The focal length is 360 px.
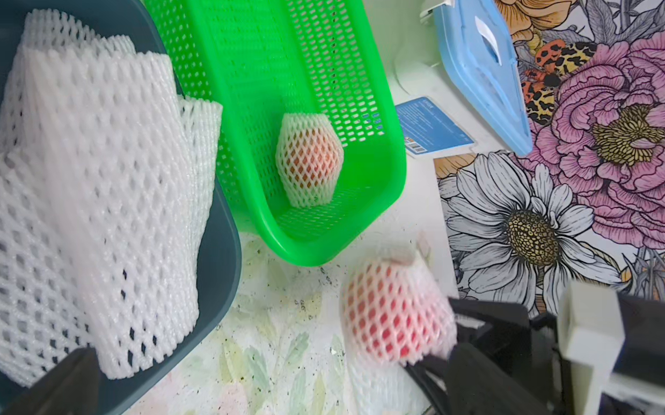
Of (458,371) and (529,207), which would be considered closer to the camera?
(458,371)

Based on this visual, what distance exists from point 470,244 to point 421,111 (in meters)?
0.414

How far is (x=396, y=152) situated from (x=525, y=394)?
14.66 inches

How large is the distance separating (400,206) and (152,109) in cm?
51.8

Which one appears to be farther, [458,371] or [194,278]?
[194,278]

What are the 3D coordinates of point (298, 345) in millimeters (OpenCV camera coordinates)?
(-39, 135, 399)

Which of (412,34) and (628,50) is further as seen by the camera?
(628,50)

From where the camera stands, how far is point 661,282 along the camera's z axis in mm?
686

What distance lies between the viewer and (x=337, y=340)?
456 millimetres

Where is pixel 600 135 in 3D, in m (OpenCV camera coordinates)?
(0.467, -0.125, 0.711)

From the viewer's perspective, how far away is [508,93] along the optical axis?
1.881ft

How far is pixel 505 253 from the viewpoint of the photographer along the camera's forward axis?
0.811 meters

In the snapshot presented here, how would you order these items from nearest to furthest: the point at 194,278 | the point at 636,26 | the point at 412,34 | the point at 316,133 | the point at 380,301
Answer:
the point at 194,278, the point at 380,301, the point at 316,133, the point at 412,34, the point at 636,26

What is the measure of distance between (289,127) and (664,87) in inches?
25.80

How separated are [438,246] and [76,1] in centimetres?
67.7

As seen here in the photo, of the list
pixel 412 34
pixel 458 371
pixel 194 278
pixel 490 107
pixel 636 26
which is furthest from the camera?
pixel 636 26

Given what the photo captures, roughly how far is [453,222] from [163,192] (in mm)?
778

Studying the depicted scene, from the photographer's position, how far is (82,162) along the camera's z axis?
13.8 centimetres

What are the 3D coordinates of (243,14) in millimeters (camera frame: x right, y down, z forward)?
(-104, -213, 394)

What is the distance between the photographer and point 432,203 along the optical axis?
0.750 metres

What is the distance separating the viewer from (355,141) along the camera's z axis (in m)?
0.463

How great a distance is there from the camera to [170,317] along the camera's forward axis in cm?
18.5

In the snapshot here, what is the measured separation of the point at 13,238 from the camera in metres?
0.137
